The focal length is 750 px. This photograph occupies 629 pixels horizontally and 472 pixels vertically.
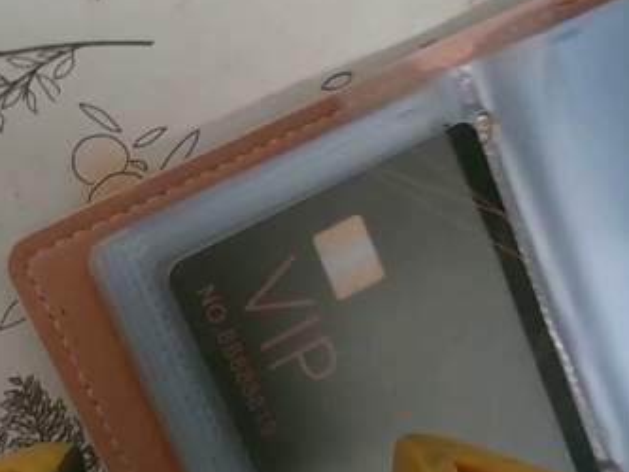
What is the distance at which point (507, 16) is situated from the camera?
13.6 cm

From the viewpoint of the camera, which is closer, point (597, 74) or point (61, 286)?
point (61, 286)

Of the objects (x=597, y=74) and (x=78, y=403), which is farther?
(x=597, y=74)

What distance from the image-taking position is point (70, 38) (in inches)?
4.28

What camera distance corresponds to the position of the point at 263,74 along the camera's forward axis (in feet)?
0.396

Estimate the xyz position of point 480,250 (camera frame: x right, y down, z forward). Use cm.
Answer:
(2.8, 0.2, 13.2)

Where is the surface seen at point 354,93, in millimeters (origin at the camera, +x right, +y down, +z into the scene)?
(6, -24, 126)

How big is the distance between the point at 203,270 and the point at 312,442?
34 millimetres

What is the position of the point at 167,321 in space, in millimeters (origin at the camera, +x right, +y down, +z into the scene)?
(-23, 13, 112)

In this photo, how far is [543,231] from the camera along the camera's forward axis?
13.8 centimetres

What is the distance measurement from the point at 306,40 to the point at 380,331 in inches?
1.95

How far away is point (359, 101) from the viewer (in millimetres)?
125

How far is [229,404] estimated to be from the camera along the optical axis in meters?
0.118

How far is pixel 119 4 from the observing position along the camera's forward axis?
0.111 metres

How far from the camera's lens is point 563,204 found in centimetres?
13.8

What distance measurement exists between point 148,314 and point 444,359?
2.03 inches

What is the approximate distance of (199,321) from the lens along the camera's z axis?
0.114 meters

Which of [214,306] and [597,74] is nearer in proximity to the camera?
[214,306]

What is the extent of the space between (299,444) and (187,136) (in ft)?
0.174

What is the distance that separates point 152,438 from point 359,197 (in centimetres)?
5.1
